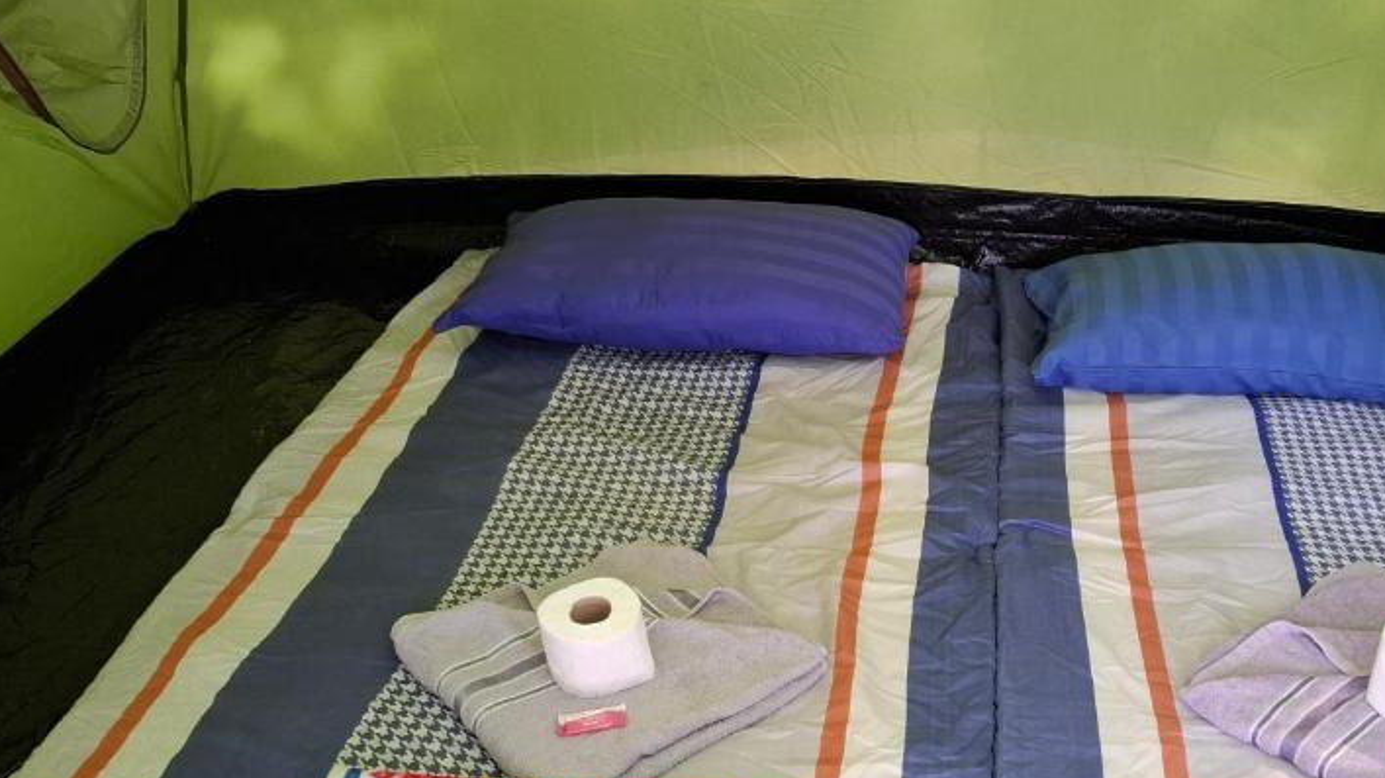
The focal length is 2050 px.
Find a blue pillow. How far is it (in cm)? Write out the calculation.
Pixel: (698, 275)
Opposite edges: (477, 279), (904, 279)
Span in pixels = 904 − 477 = 427 px
Actual span ≈ 50.6 cm
Depth = focal length × actual span / span in pixels = 2050 × 50.6 / 427 = 242.9 cm
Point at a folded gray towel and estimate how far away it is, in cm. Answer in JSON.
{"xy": [1356, 741], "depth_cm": 181.2}
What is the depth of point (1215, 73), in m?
2.589
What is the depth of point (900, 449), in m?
2.276
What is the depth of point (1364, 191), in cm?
265.9
